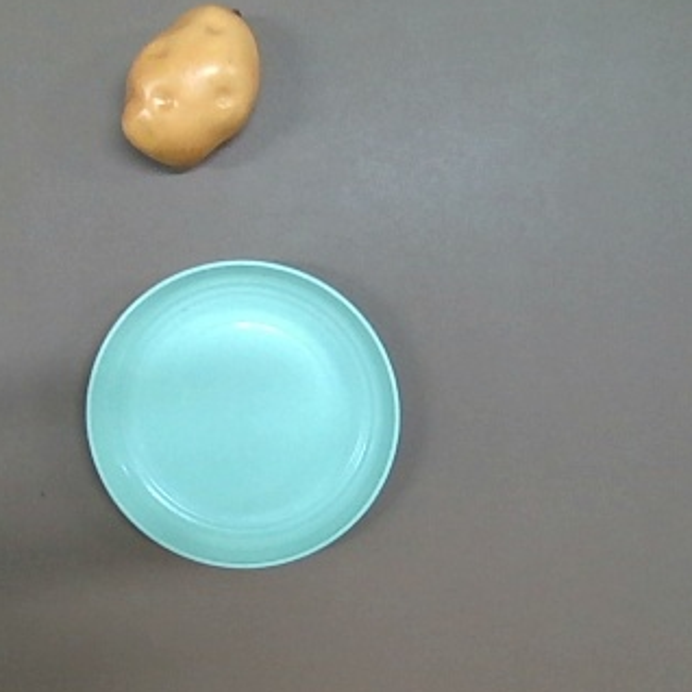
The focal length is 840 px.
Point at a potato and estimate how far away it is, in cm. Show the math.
Position in the image: (196, 79)
Opposite edges: (128, 139), (254, 39)
Apparent size = √((254 − 128)² + (139 − 39)²) = 161 px
Physical size ≈ 9.2 cm
Depth = focal length × physical size ÷ apparent size = 840 × 9.2 ÷ 161 = 48.0 cm
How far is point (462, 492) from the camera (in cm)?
57.9
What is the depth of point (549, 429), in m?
0.573
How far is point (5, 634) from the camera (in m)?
0.587
